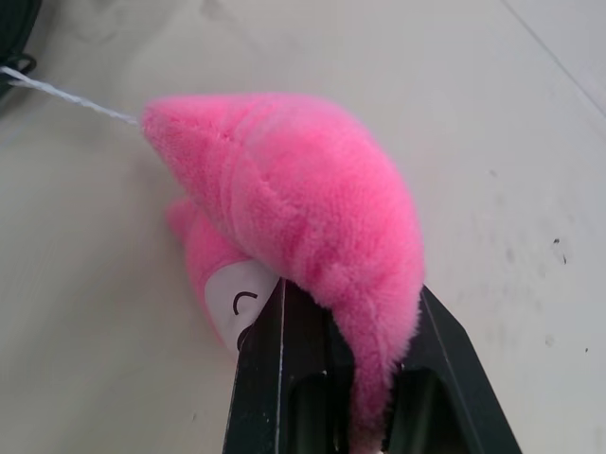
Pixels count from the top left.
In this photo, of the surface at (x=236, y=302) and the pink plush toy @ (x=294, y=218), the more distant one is the surface at (x=236, y=302).
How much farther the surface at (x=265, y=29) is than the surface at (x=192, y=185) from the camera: 0.078 m.
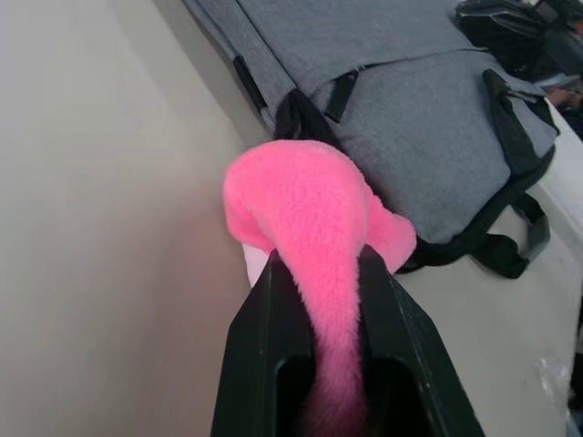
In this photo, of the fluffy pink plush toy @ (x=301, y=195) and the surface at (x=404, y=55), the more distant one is the surface at (x=404, y=55).
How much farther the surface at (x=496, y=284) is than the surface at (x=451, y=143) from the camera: 0.056 m.
